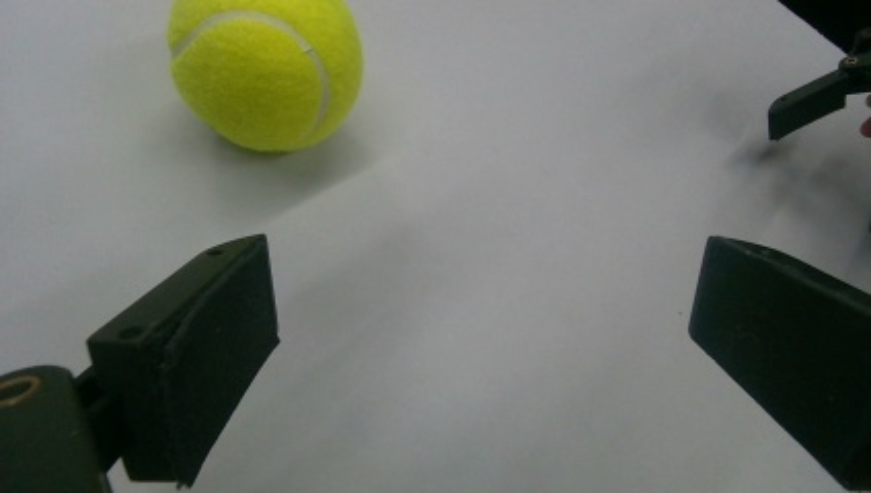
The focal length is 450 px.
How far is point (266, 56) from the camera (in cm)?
13.3
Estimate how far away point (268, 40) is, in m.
0.132
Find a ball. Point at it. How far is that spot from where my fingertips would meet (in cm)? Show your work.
Where the fingertips would meet: pixel (476, 272), depth ≈ 11.2 cm
Ball: pixel (266, 68), depth ≈ 13.4 cm
Forward = object depth - fingertip depth = 13.4 - 11.2 = 2.2 cm
Right of the fingertips ≈ -6.1 cm
Down from the fingertips ≈ -6.0 cm
Distance = √(forward² + right² + down²) = √(2.2² + (-6.1)² + (-6.0)²) = 8.8 cm
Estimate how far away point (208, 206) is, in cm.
16.6
